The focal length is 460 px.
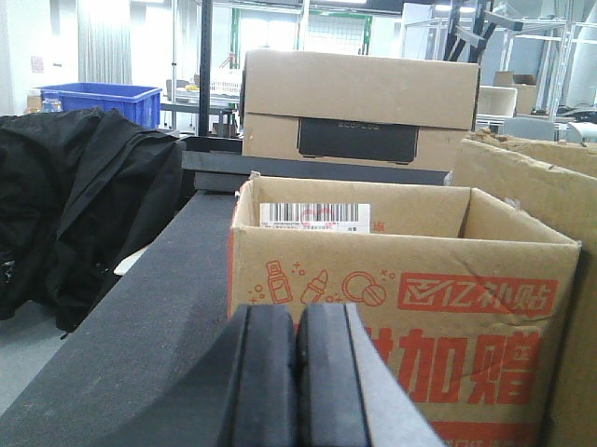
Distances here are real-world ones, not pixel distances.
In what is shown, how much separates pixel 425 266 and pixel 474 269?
0.088ft

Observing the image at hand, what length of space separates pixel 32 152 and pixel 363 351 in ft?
3.906

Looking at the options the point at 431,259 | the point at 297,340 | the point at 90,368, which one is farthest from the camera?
the point at 90,368

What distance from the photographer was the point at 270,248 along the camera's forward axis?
26.0 centimetres

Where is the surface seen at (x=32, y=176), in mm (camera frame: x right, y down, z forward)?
(-608, -63, 1106)

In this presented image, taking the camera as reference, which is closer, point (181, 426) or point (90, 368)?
point (181, 426)

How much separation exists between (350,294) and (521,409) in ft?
0.421

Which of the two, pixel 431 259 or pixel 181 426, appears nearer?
pixel 181 426

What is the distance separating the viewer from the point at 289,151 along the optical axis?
943 millimetres

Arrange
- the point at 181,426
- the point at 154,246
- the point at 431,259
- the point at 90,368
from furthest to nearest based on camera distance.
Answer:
1. the point at 154,246
2. the point at 90,368
3. the point at 431,259
4. the point at 181,426

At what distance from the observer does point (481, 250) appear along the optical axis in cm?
25.4

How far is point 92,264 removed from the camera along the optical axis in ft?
3.798

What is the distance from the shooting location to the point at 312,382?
7.5 cm

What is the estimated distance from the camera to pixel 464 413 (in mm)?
279

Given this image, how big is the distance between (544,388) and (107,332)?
0.356m

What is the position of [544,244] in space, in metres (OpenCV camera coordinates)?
(0.142, 0.023, 0.258)

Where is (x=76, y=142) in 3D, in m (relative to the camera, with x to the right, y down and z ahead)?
(-0.510, -0.145, 1.119)

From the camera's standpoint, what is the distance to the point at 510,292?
260mm

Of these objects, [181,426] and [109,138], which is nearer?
[181,426]

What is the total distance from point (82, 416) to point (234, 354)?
0.301 meters

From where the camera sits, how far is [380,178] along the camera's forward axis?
940 mm

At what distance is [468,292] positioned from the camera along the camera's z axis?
259 mm
